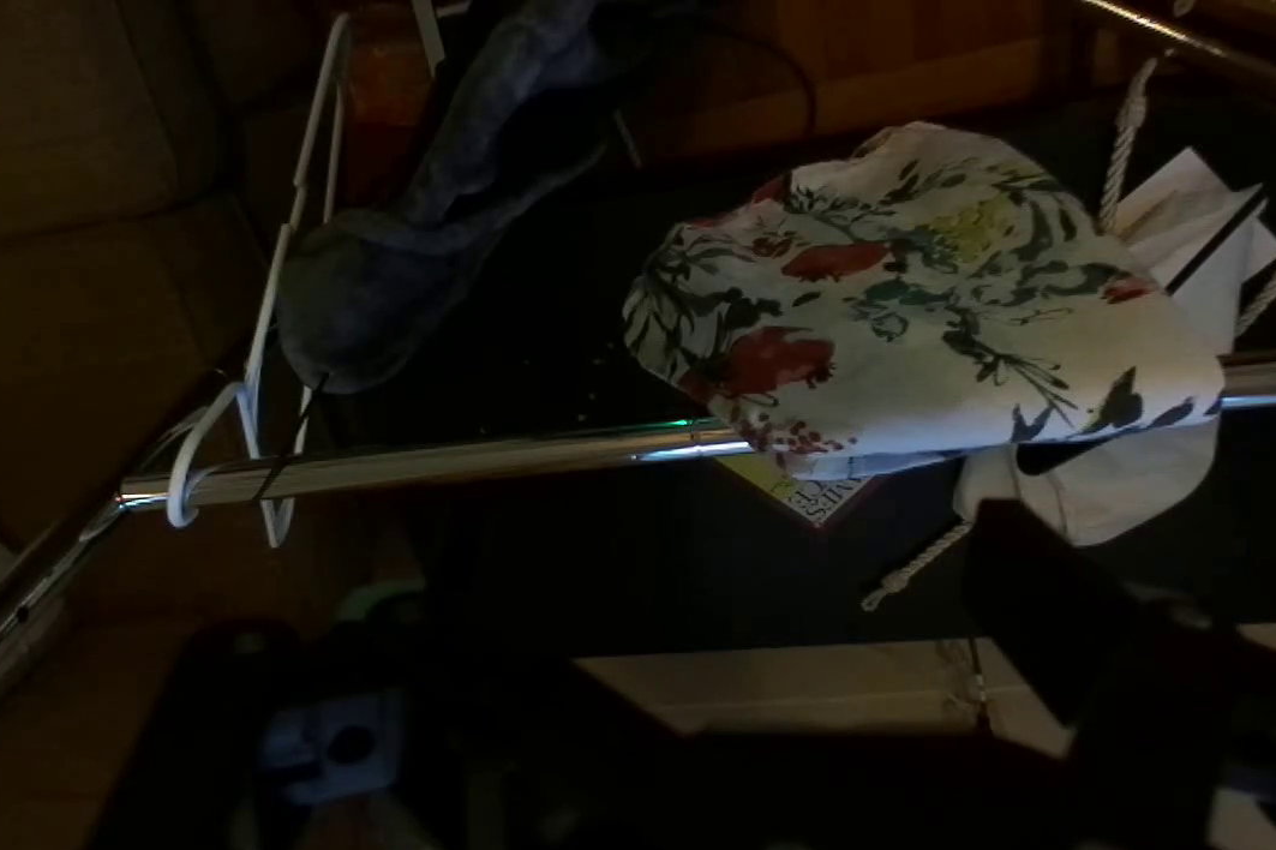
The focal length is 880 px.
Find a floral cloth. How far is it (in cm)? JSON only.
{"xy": [930, 312], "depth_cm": 40.0}
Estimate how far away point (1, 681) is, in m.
1.107
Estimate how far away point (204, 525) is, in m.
1.027
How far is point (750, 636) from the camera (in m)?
1.012
